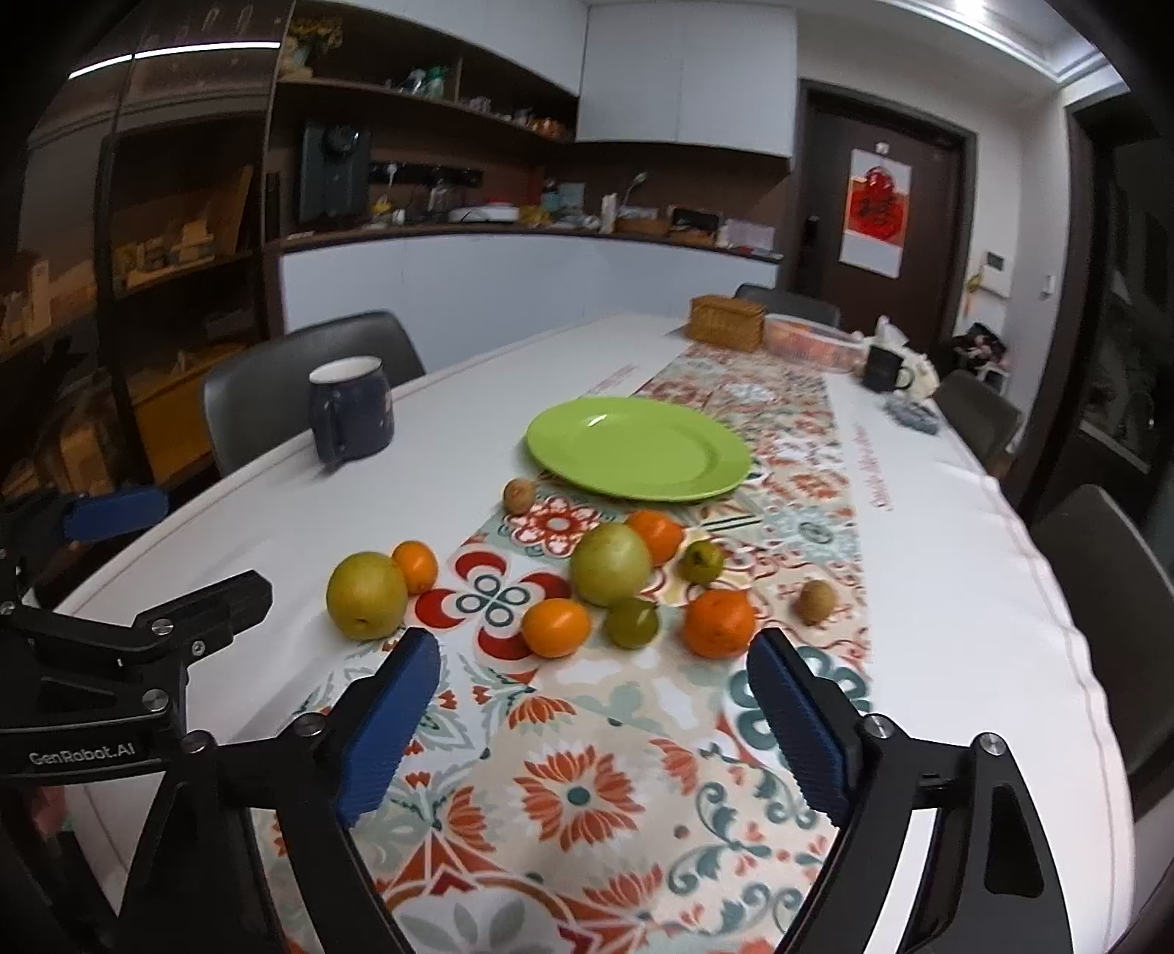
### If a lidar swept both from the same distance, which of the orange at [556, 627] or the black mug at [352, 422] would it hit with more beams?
the black mug

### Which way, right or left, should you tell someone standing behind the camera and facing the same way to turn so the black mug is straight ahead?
left

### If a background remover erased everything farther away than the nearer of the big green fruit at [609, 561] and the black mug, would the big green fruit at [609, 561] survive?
yes

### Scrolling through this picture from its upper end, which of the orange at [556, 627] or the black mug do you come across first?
the black mug

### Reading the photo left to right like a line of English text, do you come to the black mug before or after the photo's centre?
before

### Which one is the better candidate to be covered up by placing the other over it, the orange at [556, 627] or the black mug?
the orange

